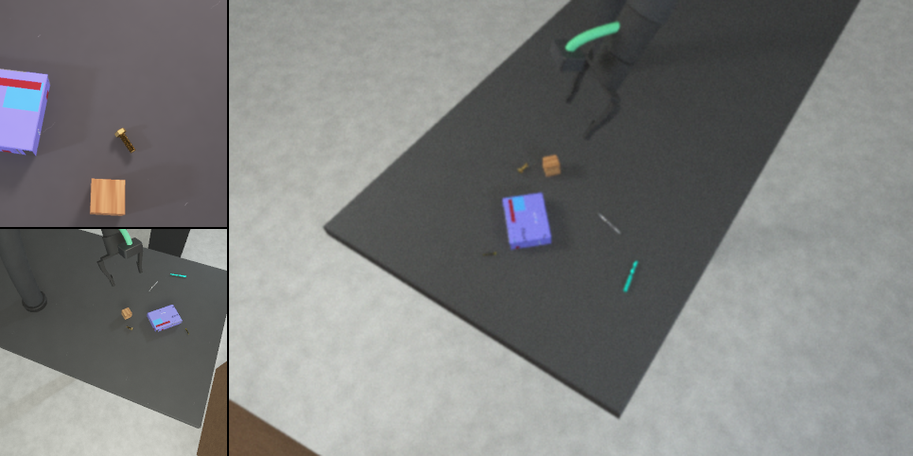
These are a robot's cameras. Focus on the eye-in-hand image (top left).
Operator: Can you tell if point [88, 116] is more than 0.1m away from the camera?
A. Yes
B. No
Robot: A.
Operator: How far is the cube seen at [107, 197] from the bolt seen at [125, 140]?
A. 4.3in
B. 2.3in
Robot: B.
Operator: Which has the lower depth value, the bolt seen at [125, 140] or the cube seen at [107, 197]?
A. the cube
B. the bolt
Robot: A.
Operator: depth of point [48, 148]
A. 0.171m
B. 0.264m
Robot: B.
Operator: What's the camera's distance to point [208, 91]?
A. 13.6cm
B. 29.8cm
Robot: B.
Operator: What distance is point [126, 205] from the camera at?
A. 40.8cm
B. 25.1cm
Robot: B.
